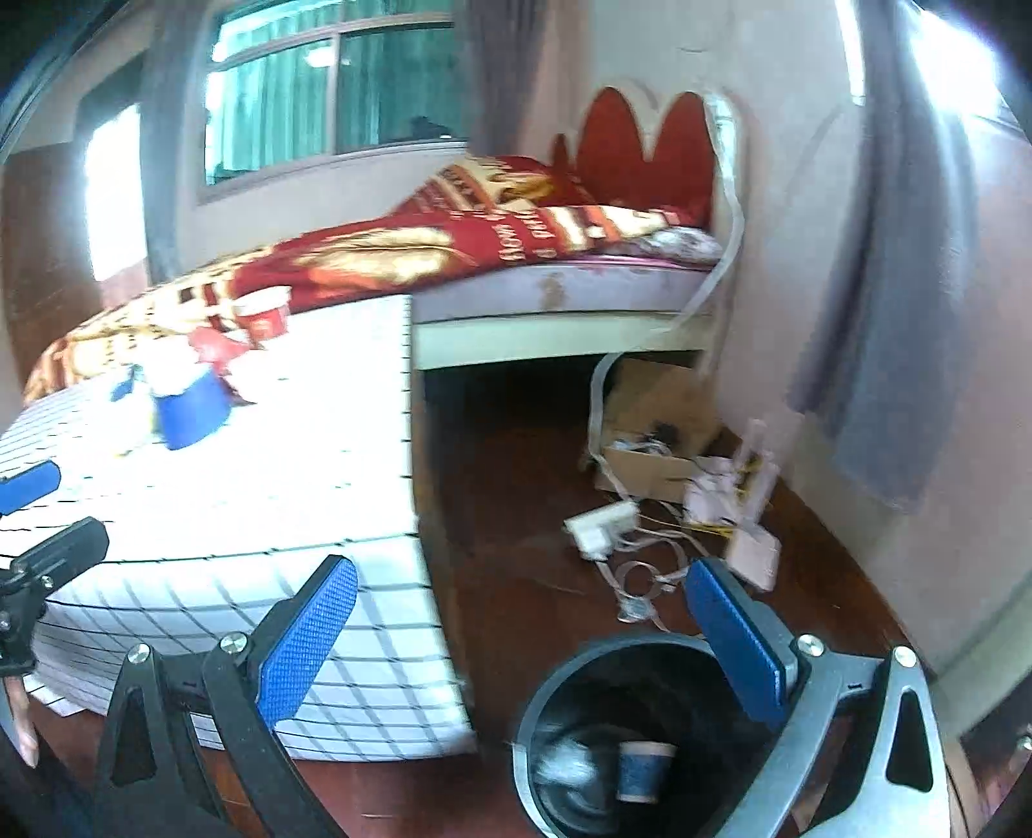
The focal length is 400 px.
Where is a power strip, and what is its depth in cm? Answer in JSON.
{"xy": [599, 526], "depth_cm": 71.3}
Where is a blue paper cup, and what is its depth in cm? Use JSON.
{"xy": [641, 770], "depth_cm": 34.6}
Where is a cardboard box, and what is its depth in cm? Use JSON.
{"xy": [652, 419], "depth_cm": 98.9}
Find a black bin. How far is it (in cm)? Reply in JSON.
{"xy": [580, 709], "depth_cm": 39.2}
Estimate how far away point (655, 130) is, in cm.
85.0
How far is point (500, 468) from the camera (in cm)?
93.8
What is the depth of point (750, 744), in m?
0.248
